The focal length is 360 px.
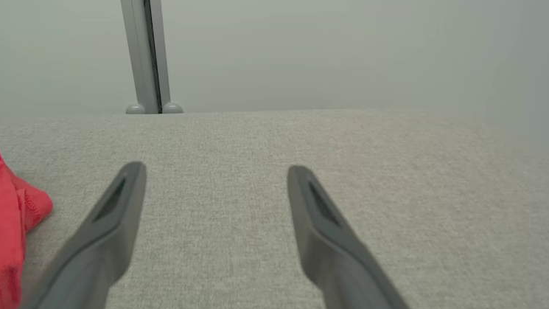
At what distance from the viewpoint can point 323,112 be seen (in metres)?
0.402

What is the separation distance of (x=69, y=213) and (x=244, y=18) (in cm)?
46.3

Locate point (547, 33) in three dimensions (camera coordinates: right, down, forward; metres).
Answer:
(0.453, -0.202, 0.653)

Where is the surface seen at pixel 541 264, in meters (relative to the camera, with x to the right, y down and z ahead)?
(0.157, 0.065, 0.231)

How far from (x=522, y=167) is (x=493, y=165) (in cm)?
2.5

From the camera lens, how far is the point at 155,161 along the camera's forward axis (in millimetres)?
288

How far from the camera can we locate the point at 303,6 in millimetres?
596

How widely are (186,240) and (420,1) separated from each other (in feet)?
1.874

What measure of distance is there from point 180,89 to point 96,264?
614 mm

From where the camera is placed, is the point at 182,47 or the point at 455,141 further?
the point at 182,47

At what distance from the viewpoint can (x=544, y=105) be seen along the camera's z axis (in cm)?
72.5

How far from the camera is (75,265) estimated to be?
0.066 meters

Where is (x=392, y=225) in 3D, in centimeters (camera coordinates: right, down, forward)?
(7.6, 4.6, 24.6)

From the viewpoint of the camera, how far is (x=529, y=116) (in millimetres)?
741

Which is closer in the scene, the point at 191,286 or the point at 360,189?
the point at 191,286

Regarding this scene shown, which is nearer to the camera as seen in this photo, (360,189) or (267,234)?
(267,234)

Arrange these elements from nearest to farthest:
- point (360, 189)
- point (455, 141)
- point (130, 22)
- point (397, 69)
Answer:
point (360, 189), point (455, 141), point (130, 22), point (397, 69)

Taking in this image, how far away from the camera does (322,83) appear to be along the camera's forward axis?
672 mm

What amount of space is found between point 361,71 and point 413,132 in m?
0.329

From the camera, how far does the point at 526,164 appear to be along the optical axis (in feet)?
1.092

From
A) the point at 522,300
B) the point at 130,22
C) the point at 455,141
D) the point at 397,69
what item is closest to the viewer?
the point at 522,300

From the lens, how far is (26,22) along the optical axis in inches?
21.57

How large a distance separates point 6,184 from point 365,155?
0.264m
